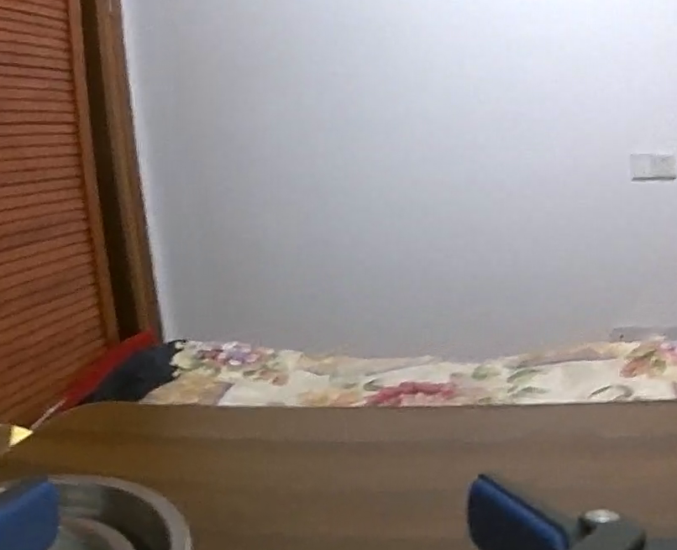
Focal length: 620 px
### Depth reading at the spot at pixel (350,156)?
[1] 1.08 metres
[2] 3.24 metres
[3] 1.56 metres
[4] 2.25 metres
4

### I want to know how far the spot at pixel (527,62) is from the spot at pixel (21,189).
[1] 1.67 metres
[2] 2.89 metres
1

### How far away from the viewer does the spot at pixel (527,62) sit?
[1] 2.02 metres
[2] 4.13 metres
1

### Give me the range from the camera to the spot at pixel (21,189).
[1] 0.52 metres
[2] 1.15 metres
2

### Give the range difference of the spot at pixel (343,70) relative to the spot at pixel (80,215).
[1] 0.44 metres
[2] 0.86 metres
2

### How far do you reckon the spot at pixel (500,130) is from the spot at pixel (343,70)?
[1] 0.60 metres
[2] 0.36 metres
1

